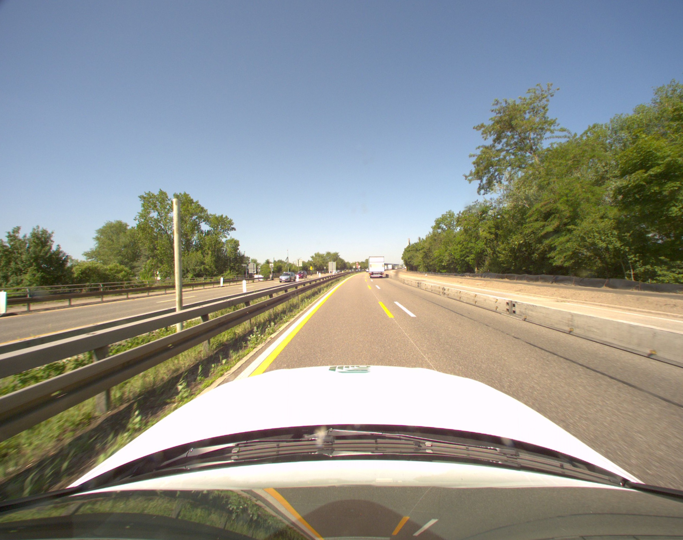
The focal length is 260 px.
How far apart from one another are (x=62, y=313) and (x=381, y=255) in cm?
3275

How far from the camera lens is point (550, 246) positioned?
19344mm

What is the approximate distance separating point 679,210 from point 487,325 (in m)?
13.2

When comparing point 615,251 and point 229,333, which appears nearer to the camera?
point 229,333

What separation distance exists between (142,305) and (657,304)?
2447 cm

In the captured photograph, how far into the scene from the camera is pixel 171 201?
238 inches

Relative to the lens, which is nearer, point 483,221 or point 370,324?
point 370,324

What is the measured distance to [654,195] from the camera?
40.5ft

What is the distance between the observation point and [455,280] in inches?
998

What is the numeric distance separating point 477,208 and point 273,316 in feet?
101

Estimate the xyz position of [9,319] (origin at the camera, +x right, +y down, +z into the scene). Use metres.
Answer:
(-15.33, 2.31, 11.65)

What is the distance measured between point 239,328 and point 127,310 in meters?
11.8

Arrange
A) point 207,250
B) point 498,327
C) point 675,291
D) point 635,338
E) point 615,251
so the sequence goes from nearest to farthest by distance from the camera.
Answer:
point 635,338
point 498,327
point 675,291
point 615,251
point 207,250

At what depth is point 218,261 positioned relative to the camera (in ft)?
160

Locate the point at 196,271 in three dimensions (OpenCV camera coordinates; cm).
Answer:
(-2452, 42, 4188)

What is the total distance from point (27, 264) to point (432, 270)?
5814 centimetres

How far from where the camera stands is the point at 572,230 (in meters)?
18.6

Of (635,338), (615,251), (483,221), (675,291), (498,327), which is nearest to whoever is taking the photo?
(635,338)

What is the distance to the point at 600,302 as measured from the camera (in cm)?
970

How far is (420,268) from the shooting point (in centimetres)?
7167

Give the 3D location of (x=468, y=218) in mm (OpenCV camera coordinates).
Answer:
(15600, -6318, 32506)

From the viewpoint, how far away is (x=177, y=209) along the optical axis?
6122mm

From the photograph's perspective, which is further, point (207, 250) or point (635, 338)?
point (207, 250)
